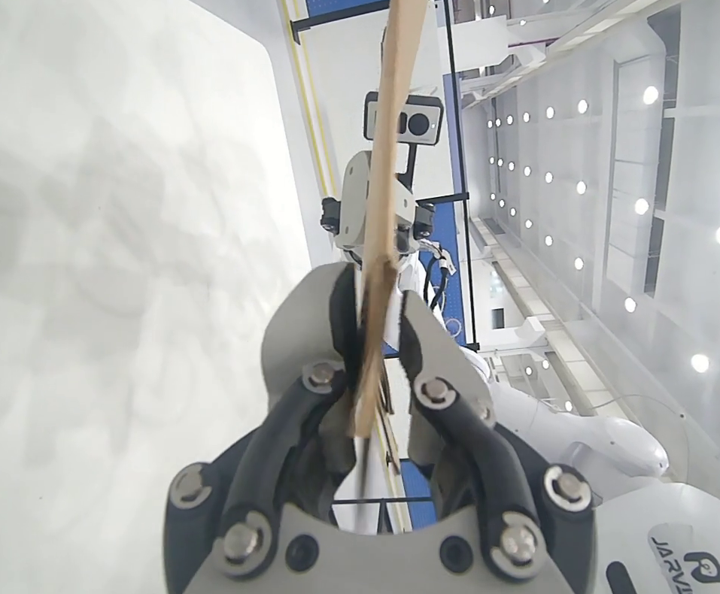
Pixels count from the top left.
[INFO] estimated depth of point 452,155: 2.76 m.
[INFO] nearer the camera, point 695,340 or point 647,516: Point 647,516.
[INFO] nearest pick (point 119,508, point 460,141): Point 119,508.
[INFO] farther target (point 712,401, point 609,385): Point 609,385.
[INFO] true distance point 460,141 to point 695,340: 3.48 m.
[INFO] est. distance point 452,155 to point 609,385: 4.35 m.
[INFO] real distance point 119,508 to point 647,516: 0.50 m.
